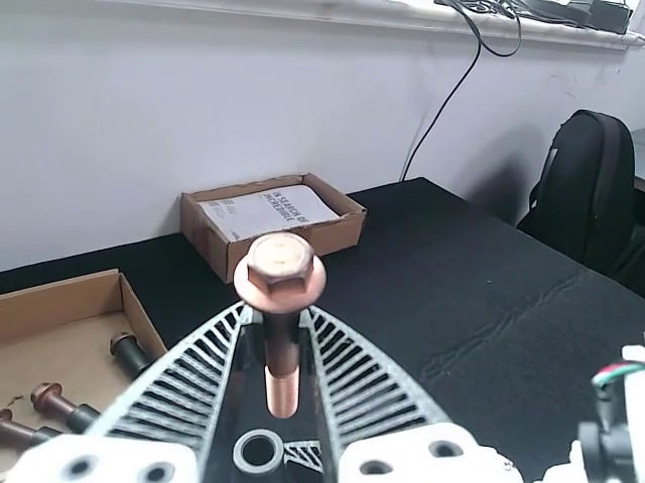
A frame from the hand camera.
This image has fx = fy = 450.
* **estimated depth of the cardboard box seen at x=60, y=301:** 0.372m
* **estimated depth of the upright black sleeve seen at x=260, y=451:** 0.167m
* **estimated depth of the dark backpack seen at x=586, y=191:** 0.820m
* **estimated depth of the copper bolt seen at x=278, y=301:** 0.107m
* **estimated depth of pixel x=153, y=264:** 0.477m
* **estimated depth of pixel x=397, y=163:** 0.739m
